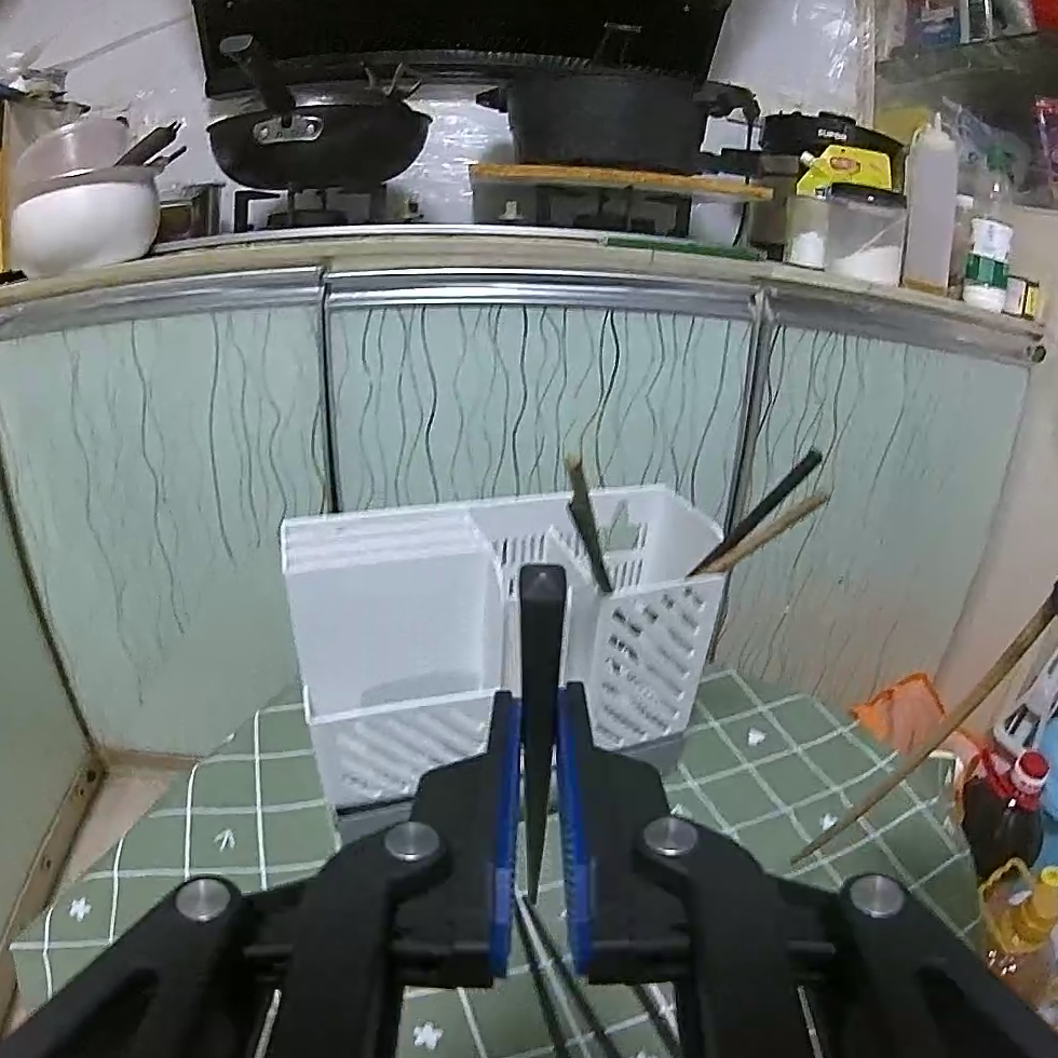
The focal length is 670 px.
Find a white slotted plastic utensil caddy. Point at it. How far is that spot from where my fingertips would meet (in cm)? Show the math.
Where the fingertips would meet: at (530, 725), depth ≈ 13.1 cm
White slotted plastic utensil caddy: at (403, 599), depth ≈ 32.8 cm
Forward = object depth - fingertip depth = 32.8 - 13.1 = 19.7 cm
Right of the fingertips ≈ -6.4 cm
Down from the fingertips ≈ -1.1 cm
Distance = √(forward² + right² + down²) = √(19.7² + (-6.4)² + (-1.1)²) = 20.7 cm
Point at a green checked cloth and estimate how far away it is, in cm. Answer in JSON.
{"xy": [480, 1047], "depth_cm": 26.1}
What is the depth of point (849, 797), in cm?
41.8
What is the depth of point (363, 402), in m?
0.655
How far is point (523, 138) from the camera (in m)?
0.803
